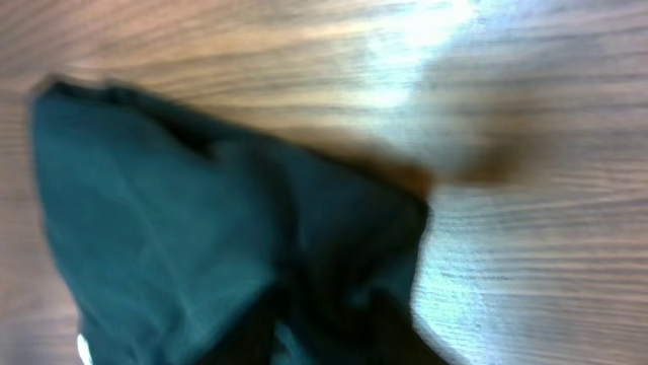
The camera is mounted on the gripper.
Estimate how far the point at (468, 110) lies from the point at (368, 261) in the physical scene. In mm, please.
Answer:
64
What's the depth of the point at (299, 119) in this frame in mm?
Answer:
139
What's the camera depth reading for the point at (389, 159) in mm?
Answer:
129
How far off is the point at (102, 88) from whoever took this picture in mm?
Answer:
175
Need the farther of the point at (24, 31) and the point at (468, 110) from the camera.
Answer:
point at (24, 31)
Please estimate how far the point at (24, 31) lies from the point at (102, 88). In mm, please.
Answer:
63
Which one is farther, camera-wise: the point at (368, 261) or the point at (165, 290)?
Answer:
point at (165, 290)
how far away is the point at (165, 290) from the point at (389, 159)
In mm, please.
Answer:
135
